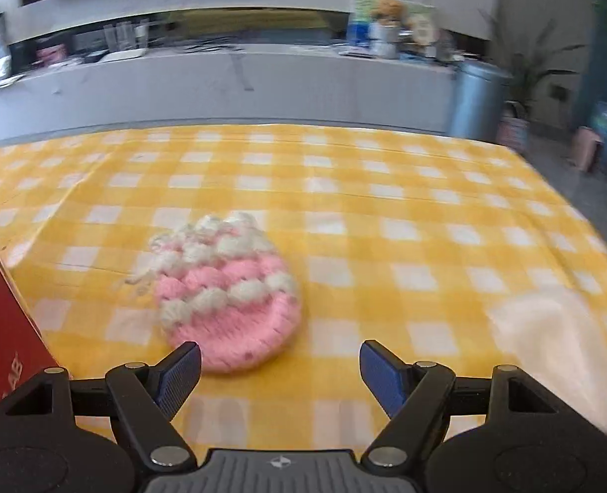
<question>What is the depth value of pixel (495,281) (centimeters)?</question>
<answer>24.8 cm from the camera.</answer>
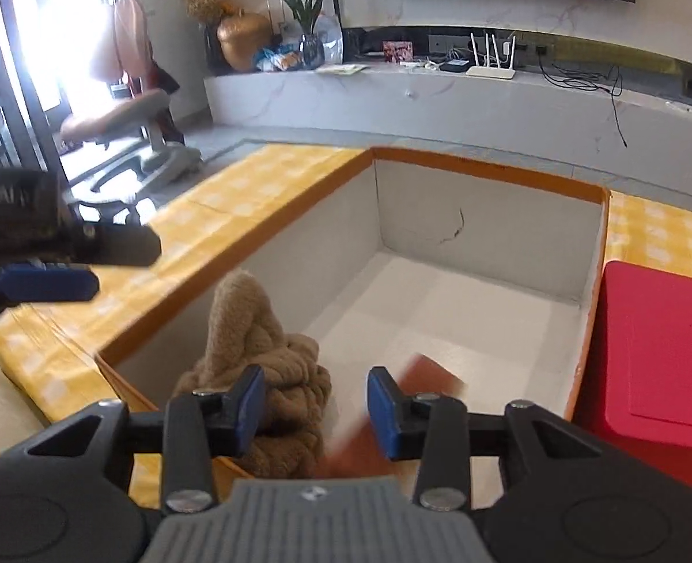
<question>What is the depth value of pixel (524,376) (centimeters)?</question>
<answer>28.4 cm from the camera.</answer>
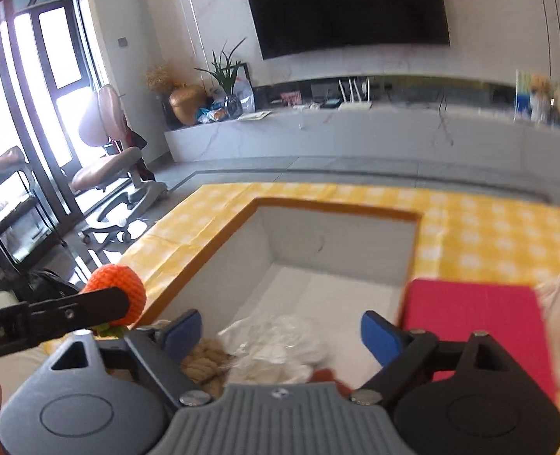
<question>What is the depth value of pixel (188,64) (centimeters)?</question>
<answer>197.8 cm from the camera.</answer>
